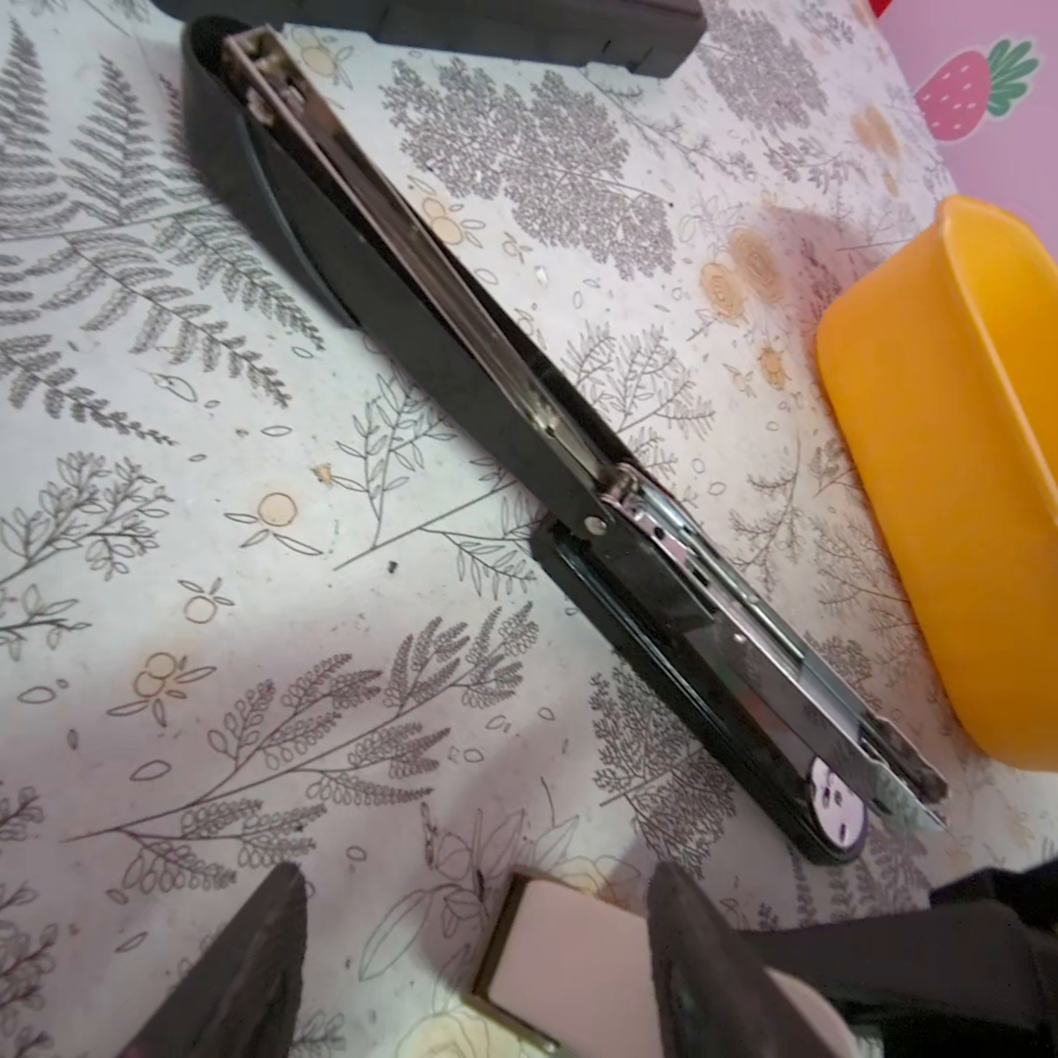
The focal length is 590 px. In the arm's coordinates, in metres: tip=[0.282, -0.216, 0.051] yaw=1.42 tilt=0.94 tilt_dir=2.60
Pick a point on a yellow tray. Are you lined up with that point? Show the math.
Yellow tray: pixel (1033, 512)
Going straight down, the gripper lands at: (382, 871)
Gap right in the picture ≈ 0.226 m
Gap up in the picture ≈ 0.105 m
Picture right, in the arm's axes = (cos(yaw), sin(yaw)) = (cos(1.42), sin(1.42)) = (0.150, 0.989)
Picture up, in the arm's axes = (-sin(yaw), cos(yaw)) = (-0.989, 0.150)
Move = gap right · picture right + gap up · picture up = 0.226 · (0.150, 0.989) + 0.105 · (-0.989, 0.150) = (-0.070, 0.239) m
Target = tip + move = (0.282, -0.216) + (-0.070, 0.239) = (0.212, 0.023) m
Distance to move = √((-0.070)² + 0.239²) = 0.249 m
Lined up (within 0.02 m)? 0.249 ≥ 0.02, so no
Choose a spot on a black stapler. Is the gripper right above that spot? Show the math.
Black stapler: pixel (485, 349)
Going straight down, the gripper lands at: (382, 871)
Gap right in the picture ≈ 0.010 m
Gap up in the picture ≈ 0.114 m
Picture right, in the arm's axes = (cos(yaw), sin(yaw)) = (cos(1.42), sin(1.42)) = (0.150, 0.989)
Picture up, in the arm's axes = (-sin(yaw), cos(yaw)) = (-0.989, 0.150)
Move = gap right · picture right + gap up · picture up = 0.010 · (0.150, 0.989) + 0.114 · (-0.989, 0.150) = (-0.111, 0.027) m
Target = tip + move = (0.282, -0.216) + (-0.111, 0.027) = (0.171, -0.189) m
Distance to move = √((-0.111)² + 0.027²) = 0.114 m
Lined up (within 0.02 m)? 0.114 ≥ 0.02, so no
